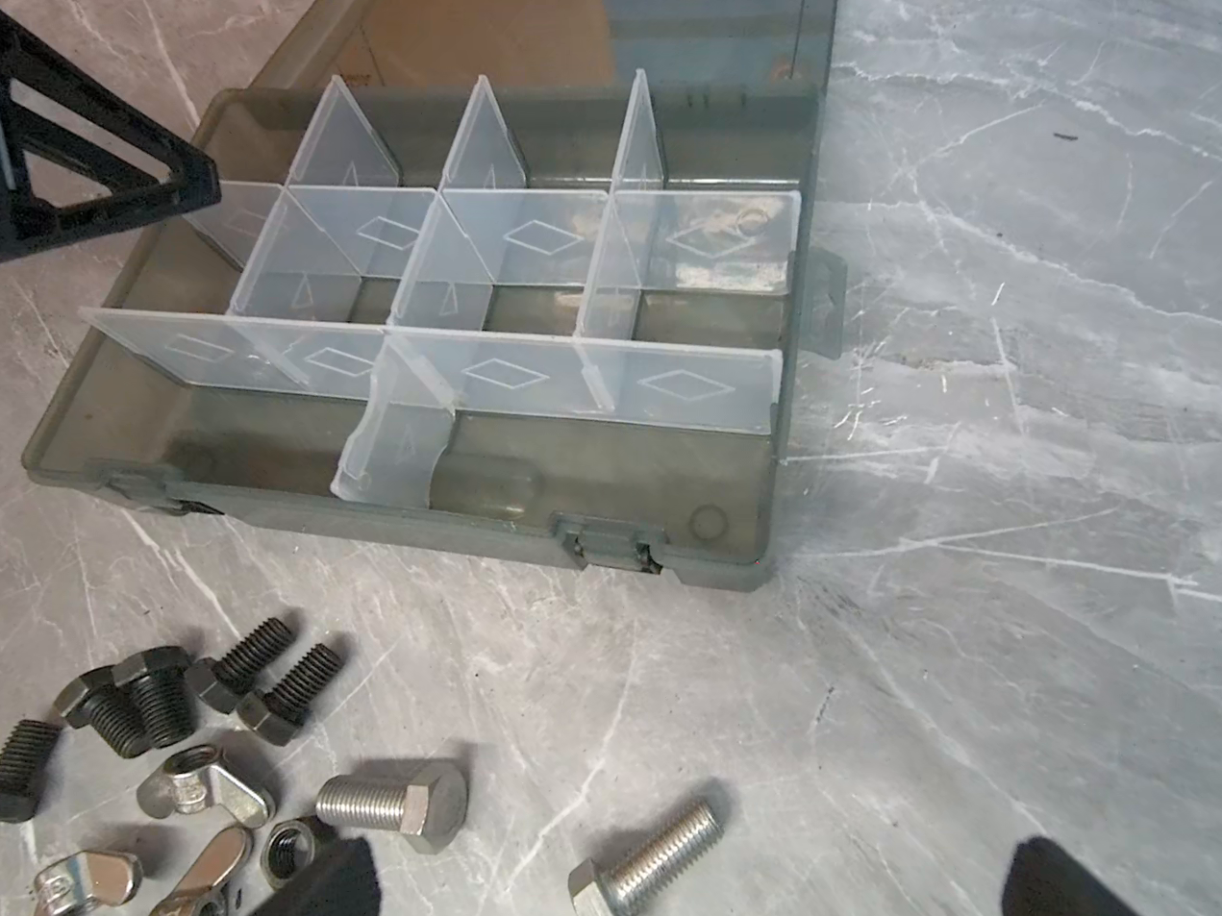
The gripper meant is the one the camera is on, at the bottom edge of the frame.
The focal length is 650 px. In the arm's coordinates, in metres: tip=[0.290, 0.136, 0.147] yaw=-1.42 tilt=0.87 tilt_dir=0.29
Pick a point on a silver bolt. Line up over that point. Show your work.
Silver bolt: at (644, 882)
Spot straight below the gripper: (746, 823)
Error right in the image ≈ -0.032 m
Error up in the image ≈ -0.014 m
Image right, in the arm's axes = (cos(yaw), sin(yaw)) = (cos(-1.42), sin(-1.42)) = (0.150, -0.989)
Image up, in the arm's axes = (-sin(yaw), cos(yaw)) = (0.989, 0.150)
Move = error right * image right + error up * image up = -0.032 * (0.150, -0.989) + (-0.014) * (0.989, 0.150) = (-0.019, 0.030) m
New position = tip + move = (0.290, 0.136) + (-0.019, 0.030) = (0.271, 0.166) m
Length of the move = sqrt((-0.019)^2 + 0.030^2) = 0.036 m
Lined up to begin with (within 0.02 m)? 0.036 >= 0.02, so no
